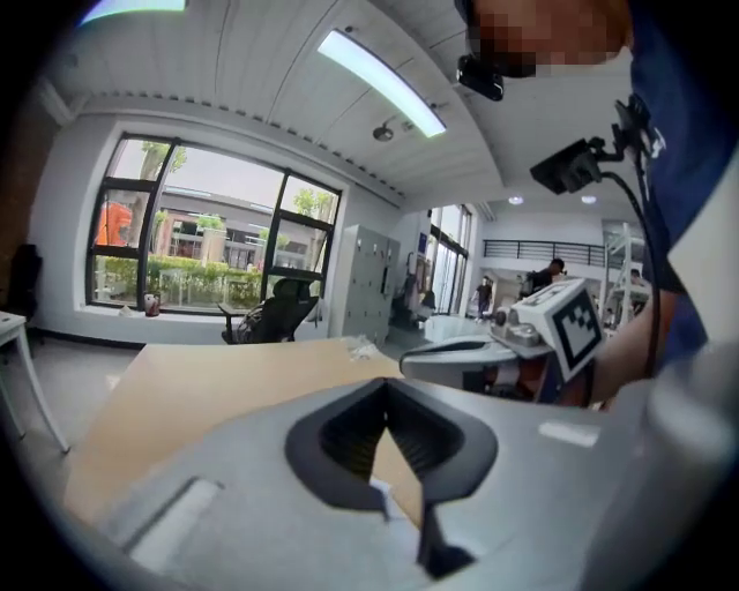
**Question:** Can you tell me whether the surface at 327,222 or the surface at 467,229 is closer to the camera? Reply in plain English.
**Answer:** The surface at 327,222 is nearer the lens.

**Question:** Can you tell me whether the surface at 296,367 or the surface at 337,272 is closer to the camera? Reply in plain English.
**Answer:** The surface at 296,367 is nearer the lens.

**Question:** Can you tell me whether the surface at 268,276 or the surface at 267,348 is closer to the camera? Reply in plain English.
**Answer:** The surface at 267,348 is nearer the lens.

